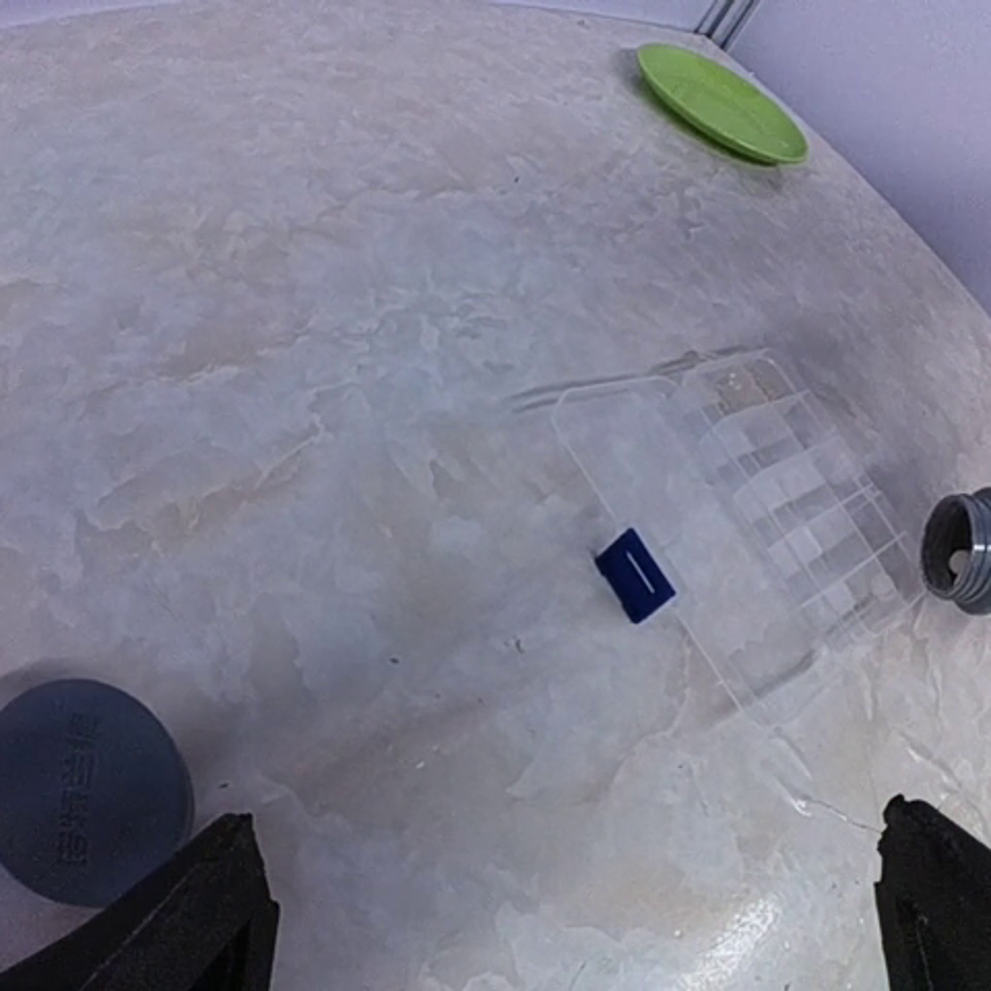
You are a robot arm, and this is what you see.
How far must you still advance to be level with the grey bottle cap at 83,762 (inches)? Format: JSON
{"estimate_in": 1}

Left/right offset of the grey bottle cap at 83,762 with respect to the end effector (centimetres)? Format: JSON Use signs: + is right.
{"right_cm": -10}

